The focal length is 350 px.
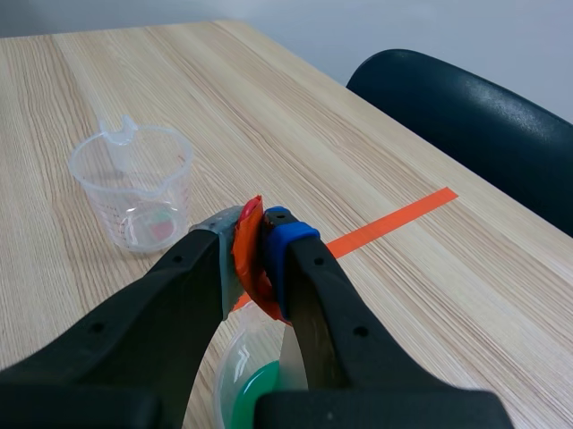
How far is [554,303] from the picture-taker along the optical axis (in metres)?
0.33

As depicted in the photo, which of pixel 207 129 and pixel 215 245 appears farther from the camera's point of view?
pixel 207 129

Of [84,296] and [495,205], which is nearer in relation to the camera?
[84,296]

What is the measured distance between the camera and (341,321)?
0.220 ft

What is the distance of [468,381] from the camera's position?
0.880ft

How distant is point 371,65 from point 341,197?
31.9 centimetres

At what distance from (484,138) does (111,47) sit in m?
0.65

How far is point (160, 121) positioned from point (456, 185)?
399 mm

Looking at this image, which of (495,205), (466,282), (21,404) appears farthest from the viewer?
(495,205)

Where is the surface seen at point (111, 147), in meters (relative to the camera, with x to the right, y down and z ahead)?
(-0.160, -0.058, 0.309)

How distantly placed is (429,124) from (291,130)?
22.1 cm

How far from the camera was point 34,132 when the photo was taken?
42.6 cm

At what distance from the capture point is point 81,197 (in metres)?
0.36

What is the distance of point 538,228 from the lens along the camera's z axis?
0.40 meters

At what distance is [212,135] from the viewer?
18.33 inches

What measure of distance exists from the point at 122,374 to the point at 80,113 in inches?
20.00

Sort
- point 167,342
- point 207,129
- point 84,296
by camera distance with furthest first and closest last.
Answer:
point 207,129 → point 84,296 → point 167,342

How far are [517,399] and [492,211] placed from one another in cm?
22.4

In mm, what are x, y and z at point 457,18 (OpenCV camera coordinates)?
(378, -444, 789)

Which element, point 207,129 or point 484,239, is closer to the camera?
point 484,239

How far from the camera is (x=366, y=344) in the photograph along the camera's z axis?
0.06 metres

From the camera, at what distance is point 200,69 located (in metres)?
0.60

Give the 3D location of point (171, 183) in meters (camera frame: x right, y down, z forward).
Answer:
(-0.091, -0.022, 0.265)
